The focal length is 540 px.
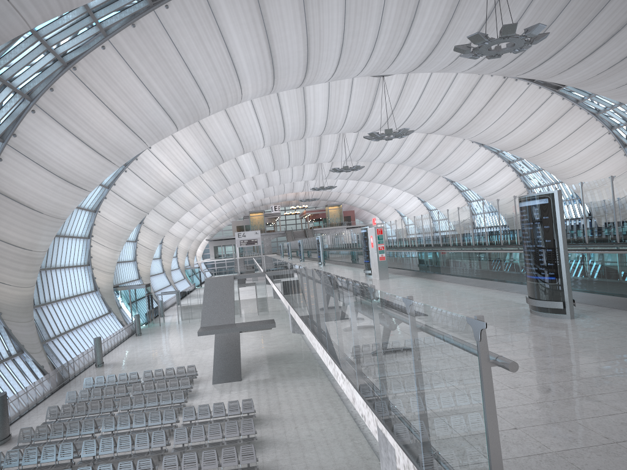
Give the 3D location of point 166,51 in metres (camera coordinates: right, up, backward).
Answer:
(-6.90, 8.62, -25.43)

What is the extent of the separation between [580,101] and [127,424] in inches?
1695

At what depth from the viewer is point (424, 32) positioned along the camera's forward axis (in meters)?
29.6

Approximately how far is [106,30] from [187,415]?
53.7ft

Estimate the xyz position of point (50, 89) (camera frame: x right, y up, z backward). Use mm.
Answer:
(-11657, 6473, -24069)

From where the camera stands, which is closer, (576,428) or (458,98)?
(576,428)

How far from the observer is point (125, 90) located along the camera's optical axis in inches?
1030

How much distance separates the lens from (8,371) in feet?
86.2

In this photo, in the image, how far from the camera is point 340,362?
6.10 metres

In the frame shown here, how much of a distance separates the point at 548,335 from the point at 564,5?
27351mm

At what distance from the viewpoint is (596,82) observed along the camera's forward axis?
1401 inches

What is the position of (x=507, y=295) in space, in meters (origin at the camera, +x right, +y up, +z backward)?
(3.97, -1.25, -11.12)

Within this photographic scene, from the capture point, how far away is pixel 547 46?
31.6m

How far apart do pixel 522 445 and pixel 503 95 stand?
155 feet

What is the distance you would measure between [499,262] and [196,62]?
19.8 metres

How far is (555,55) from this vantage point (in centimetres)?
3259

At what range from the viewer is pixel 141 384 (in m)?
24.7

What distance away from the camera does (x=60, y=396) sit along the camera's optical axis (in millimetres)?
27277

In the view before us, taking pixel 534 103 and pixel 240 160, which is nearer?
pixel 534 103

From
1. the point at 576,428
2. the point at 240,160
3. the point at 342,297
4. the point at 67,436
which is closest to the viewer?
the point at 576,428

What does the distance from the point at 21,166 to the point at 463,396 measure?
27.9 metres

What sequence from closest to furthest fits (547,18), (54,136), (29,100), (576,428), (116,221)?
(576,428), (29,100), (54,136), (547,18), (116,221)

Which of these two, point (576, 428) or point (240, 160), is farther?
point (240, 160)
